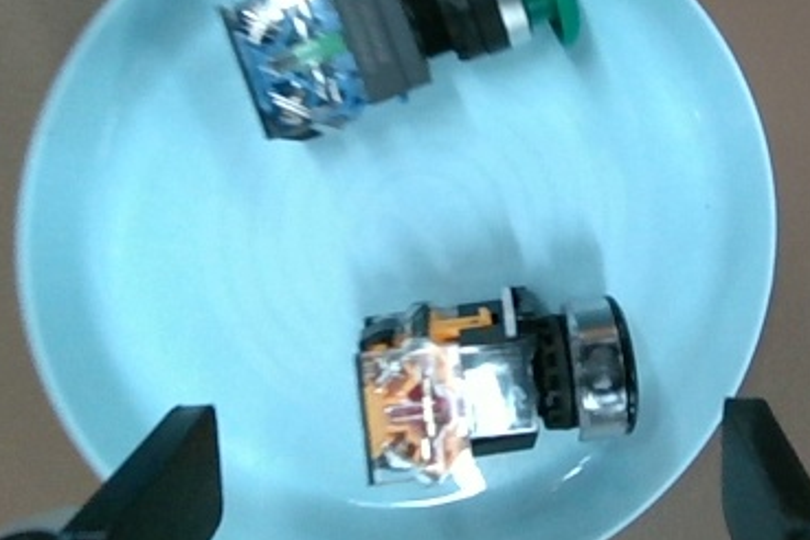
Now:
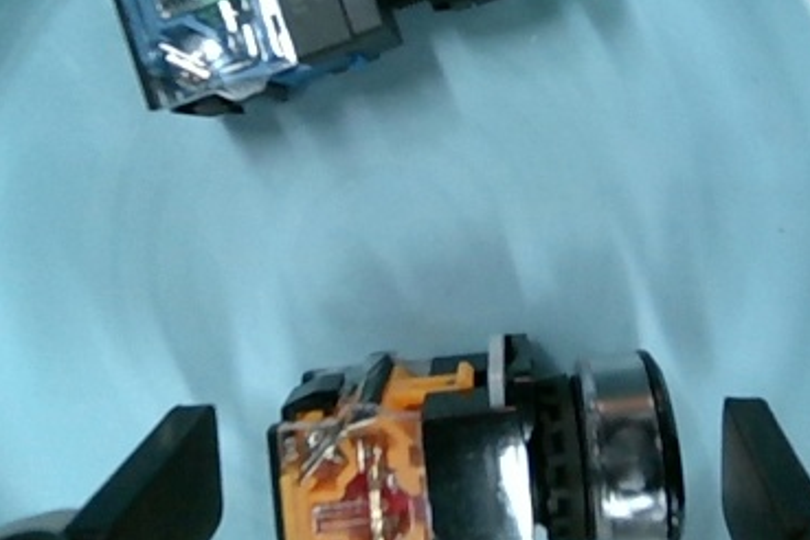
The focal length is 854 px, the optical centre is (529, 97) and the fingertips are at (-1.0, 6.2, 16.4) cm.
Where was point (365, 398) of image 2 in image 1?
[417, 334]
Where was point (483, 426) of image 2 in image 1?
[501, 350]
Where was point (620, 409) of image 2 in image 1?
[594, 336]
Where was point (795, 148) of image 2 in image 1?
[717, 150]
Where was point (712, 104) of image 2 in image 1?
[657, 118]
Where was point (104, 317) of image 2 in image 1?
[217, 280]
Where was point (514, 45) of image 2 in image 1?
[514, 78]
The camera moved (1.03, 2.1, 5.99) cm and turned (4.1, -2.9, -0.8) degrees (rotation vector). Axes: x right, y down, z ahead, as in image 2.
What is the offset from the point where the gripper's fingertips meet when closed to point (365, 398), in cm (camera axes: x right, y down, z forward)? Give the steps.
Match in image 1: (417, 334)
Lens distortion: small
Without the rotation = (417, 334) rotated by (-4.1, 2.9, 0.8) degrees = (455, 398)
Shift in x = 455 - 365 = 90 px
Pixels from centre = 455 - 529 = -74 px
Depth = (focal length * move right - pixels from centre * move ahead) / shift = (854 * 1.03 - (-74) * 5.99) / 90 = (879.62 - (-443.26)) / 90 = 1322.88 / 90 = 14.7 cm
Right of the camera = (x - centre x) * depth / focal length = (365 - 529) * 14.7 / 854 = -2.8 cm
Down from the camera = (y - centre y) * depth / focal length = (398 - 97) * 14.7 / 854 = 5.2 cm
From the fingertips = (right, down, depth) - fingertips = (-2.8, 5.2, 14.7) - (-1.0, 6.2, 16.4) = (-1.8, -1.0, -1.7) cm
Would the fingertips close on that exact spot? maybe
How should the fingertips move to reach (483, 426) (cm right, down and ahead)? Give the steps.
Match in image 1: (501, 350)
Lens distortion: small
Without the rotation = (501, 350) rotated by (-4.1, 2.9, 0.8) degrees = (540, 418)
Shift in x = 540 - 483 = 57 px
Pixels from centre = 540 - 529 = 11 px
Depth = (focal length * move right - pixels from centre * move ahead) / shift = (854 * 1.03 - 11 * 5.99) / 57 = (879.62 - 65.89) / 57 = 813.73 / 57 = 14.3 cm
Right of the camera = (x - centre x) * depth / focal length = (483 - 529) * 14.3 / 854 = -0.8 cm
Down from the camera = (y - centre y) * depth / focal length = (426 - 97) * 14.3 / 854 = 5.5 cm
From the fingertips = (right, down, depth) - fingertips = (-0.8, 5.5, 14.3) - (-1.0, 6.2, 16.4) = (0.2, -0.7, -2.1) cm
Would the fingertips close on that exact spot? yes
